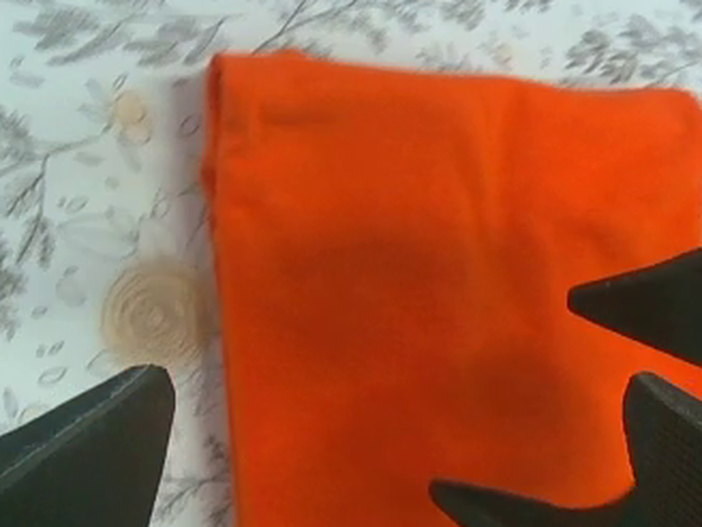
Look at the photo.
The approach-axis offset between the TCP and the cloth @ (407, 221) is 5.7 inches.
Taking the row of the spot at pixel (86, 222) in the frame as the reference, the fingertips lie below it.
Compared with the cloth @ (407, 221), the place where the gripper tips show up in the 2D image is lower.
